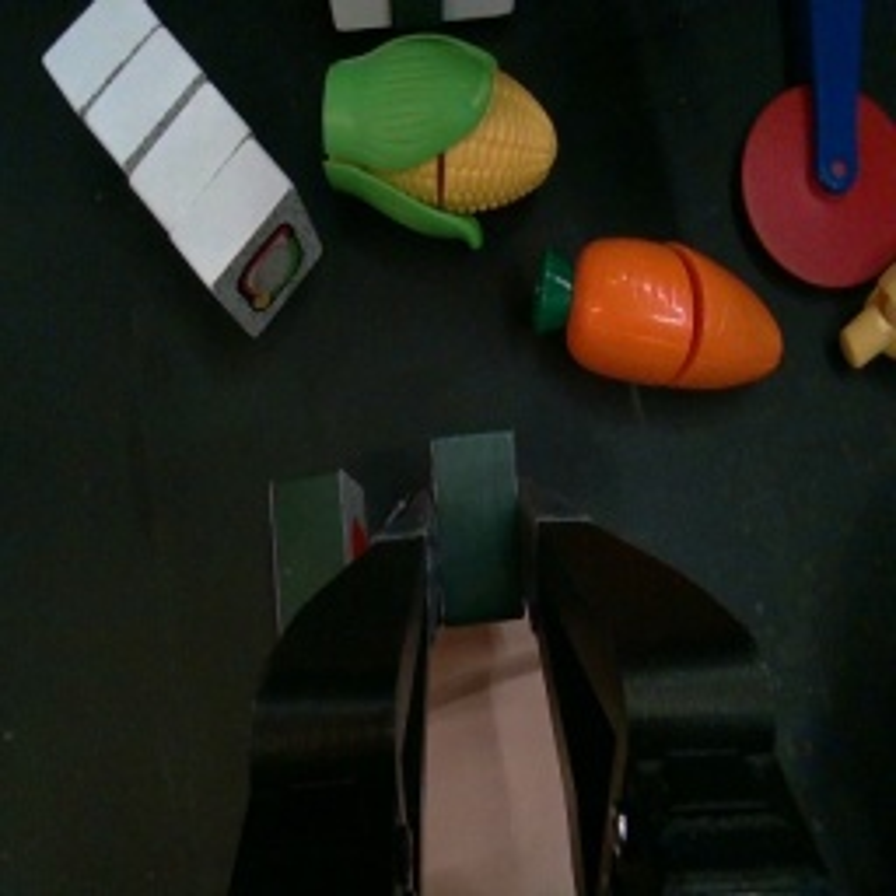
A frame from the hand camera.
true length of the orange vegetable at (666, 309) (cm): 6.7
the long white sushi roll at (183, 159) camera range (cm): 17.0
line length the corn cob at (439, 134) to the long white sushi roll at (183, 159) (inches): 3.1
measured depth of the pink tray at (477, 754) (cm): 17.7
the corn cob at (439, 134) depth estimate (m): 0.173
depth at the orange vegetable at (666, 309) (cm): 17.1
